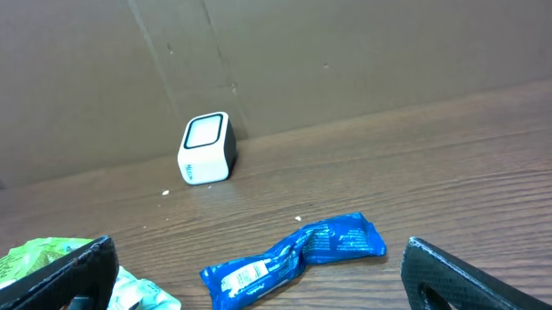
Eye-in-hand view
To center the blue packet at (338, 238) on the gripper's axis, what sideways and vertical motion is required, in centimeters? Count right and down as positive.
[+8, +14]
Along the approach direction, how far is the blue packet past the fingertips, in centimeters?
16
